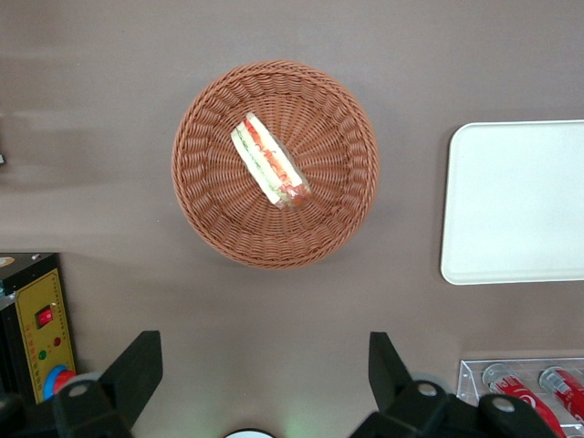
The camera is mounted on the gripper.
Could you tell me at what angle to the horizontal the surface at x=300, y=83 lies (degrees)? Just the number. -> 67
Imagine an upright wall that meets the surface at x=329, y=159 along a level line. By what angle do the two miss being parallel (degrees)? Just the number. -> 87
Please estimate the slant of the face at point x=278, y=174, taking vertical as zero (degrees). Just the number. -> 45
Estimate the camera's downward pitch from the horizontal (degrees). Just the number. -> 77
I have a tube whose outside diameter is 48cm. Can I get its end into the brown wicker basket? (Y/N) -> N
